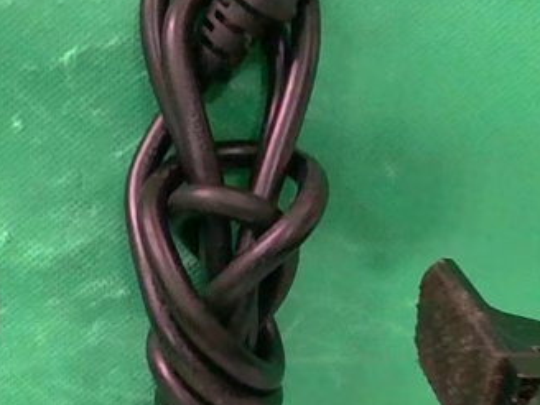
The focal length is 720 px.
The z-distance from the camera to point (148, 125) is 17.6 centimeters.
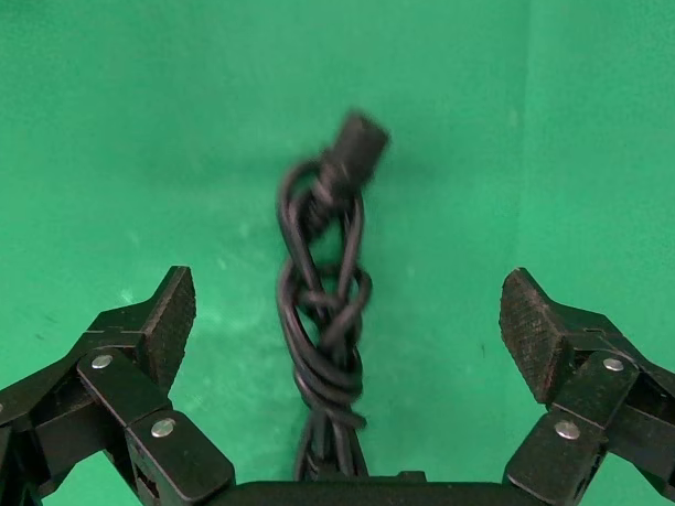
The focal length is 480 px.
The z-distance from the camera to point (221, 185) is 23.1 centimeters.
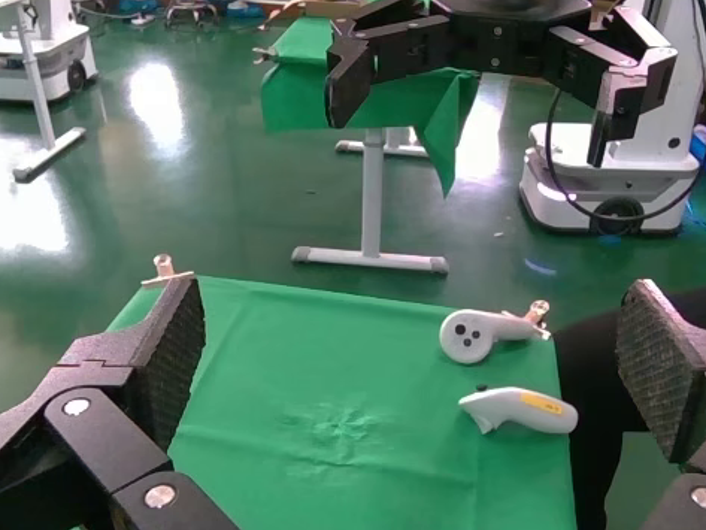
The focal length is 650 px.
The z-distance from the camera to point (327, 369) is 79.0 centimeters.
